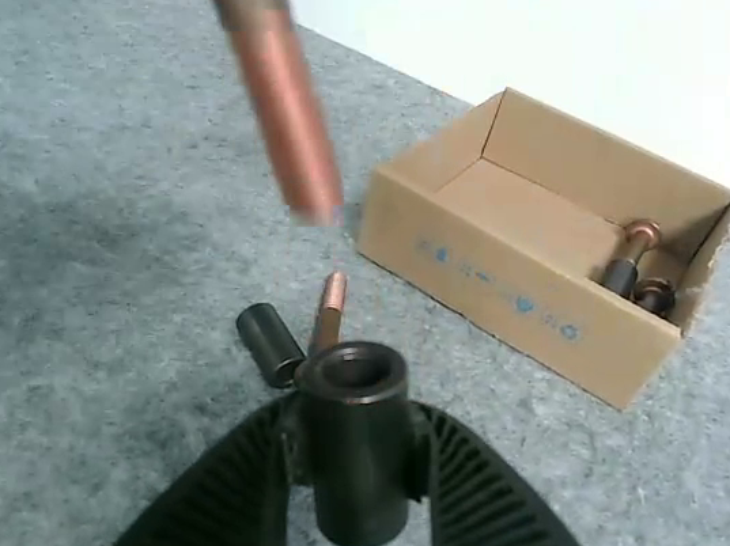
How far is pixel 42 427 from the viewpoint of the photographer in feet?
0.715

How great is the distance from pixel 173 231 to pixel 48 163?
0.085 metres

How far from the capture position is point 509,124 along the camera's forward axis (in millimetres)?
391

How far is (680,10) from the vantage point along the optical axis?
1.249 feet

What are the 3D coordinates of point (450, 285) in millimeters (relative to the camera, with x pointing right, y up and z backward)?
(41, -6, -289)

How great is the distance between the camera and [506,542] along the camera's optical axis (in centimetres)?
8.4

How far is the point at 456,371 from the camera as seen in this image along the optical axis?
0.270 metres

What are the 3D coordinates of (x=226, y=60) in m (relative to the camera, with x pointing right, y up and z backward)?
(-0.102, 0.157, -0.467)

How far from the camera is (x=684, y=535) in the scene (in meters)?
0.226

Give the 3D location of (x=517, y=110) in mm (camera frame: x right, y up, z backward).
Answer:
(95, 102, -384)

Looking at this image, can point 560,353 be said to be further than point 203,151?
No

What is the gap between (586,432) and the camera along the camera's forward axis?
0.256 m

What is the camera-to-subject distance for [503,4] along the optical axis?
1.449 ft

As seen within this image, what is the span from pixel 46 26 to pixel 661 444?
478 millimetres

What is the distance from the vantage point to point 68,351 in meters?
0.244

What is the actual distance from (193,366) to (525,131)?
0.831ft

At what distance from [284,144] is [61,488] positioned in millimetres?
166

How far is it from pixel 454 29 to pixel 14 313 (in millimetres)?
363

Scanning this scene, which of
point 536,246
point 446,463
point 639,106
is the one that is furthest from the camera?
point 639,106

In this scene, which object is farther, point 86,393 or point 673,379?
point 673,379

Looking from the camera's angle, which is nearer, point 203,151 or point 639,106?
point 203,151

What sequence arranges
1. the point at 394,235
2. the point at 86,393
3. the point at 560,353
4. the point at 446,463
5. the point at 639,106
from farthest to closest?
the point at 639,106, the point at 394,235, the point at 560,353, the point at 86,393, the point at 446,463

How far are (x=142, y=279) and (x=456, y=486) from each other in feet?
0.711
